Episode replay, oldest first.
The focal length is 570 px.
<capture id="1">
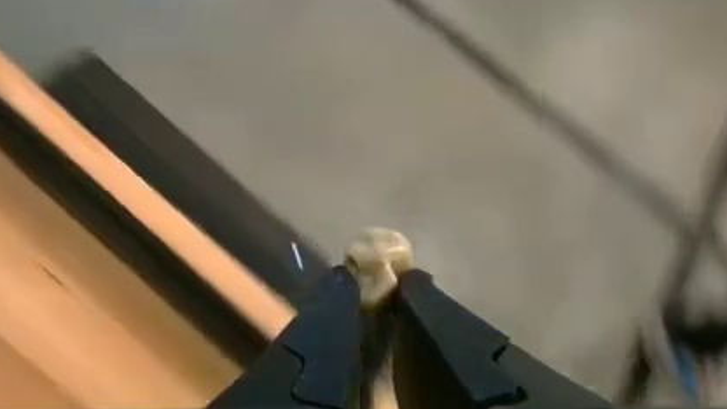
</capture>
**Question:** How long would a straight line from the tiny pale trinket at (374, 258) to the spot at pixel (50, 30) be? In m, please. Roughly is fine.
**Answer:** 1.5

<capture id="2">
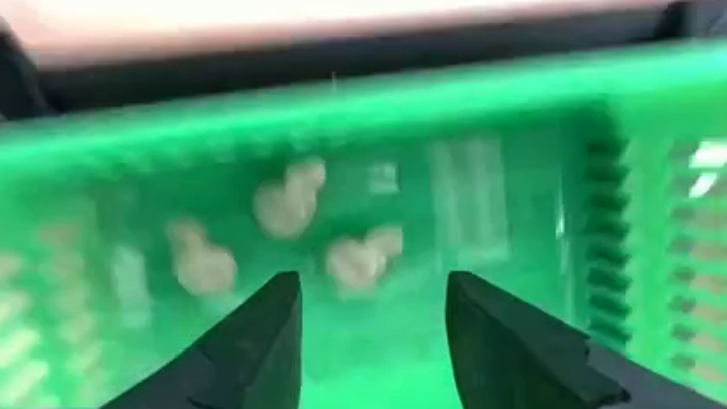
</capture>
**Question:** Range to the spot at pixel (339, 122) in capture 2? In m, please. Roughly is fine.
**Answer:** 0.1

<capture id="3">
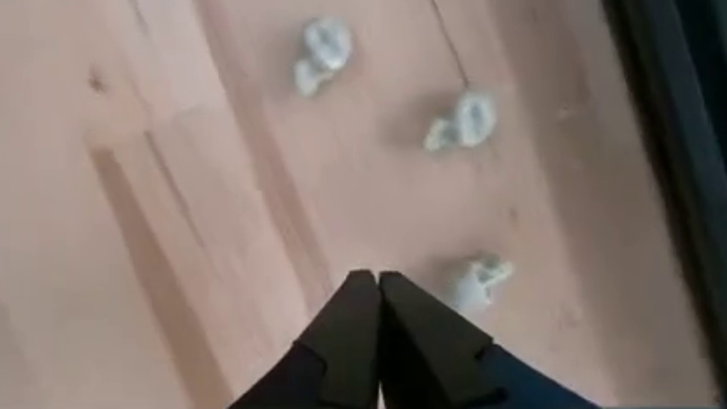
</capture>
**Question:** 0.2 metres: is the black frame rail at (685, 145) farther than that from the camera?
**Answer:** nope

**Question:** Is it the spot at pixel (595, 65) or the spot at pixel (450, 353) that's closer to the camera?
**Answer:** spot at pixel (450, 353)

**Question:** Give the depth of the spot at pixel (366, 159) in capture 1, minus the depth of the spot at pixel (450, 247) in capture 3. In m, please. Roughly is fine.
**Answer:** 1.3

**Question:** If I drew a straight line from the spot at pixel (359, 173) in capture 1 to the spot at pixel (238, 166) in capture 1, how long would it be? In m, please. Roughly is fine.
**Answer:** 0.3

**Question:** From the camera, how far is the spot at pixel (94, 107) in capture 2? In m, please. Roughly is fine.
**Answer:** 0.1

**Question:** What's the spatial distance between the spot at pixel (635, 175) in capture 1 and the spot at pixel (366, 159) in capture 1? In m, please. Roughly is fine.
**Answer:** 0.8

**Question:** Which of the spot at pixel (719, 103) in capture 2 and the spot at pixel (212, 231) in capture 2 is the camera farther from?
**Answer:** spot at pixel (212, 231) in capture 2

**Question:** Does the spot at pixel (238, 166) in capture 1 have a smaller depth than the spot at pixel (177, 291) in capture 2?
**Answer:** nope

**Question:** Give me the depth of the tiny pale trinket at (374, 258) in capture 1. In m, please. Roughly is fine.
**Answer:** 0.1

